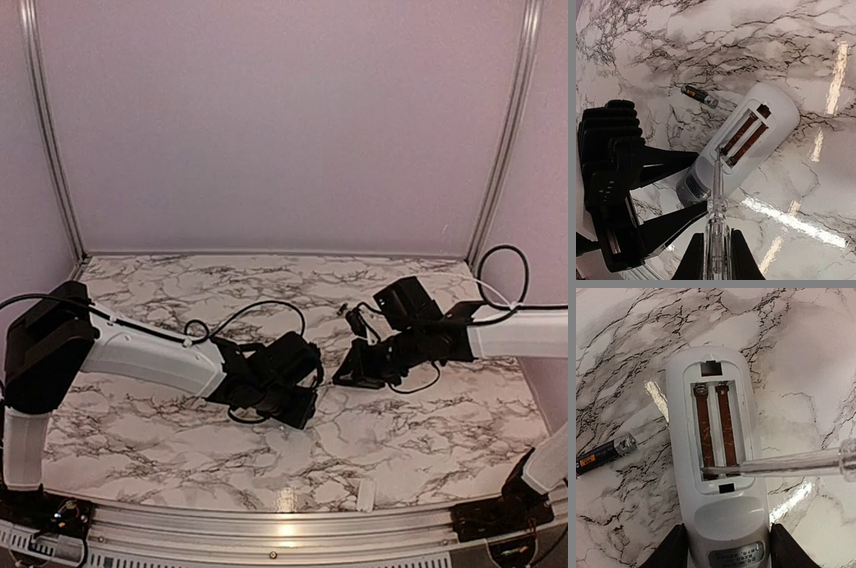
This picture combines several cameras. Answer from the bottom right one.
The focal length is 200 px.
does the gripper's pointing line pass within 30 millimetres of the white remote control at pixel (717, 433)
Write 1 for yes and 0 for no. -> 0
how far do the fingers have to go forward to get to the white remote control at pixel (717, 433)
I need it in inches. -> 0.8 inches more.
